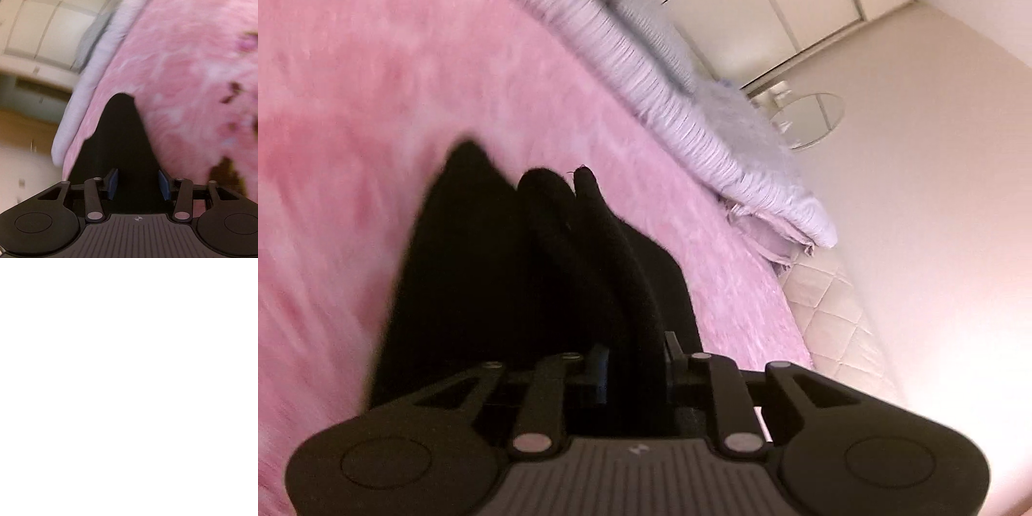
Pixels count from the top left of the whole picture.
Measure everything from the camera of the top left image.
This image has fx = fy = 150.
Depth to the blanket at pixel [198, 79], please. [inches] 7.7 in
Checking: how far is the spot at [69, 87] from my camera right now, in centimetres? 214.2 cm
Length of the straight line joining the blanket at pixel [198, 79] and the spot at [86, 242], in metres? 0.228 m
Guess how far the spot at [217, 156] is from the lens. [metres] 0.133 m
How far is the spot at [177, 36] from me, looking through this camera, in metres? 0.289 m
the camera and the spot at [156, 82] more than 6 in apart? yes
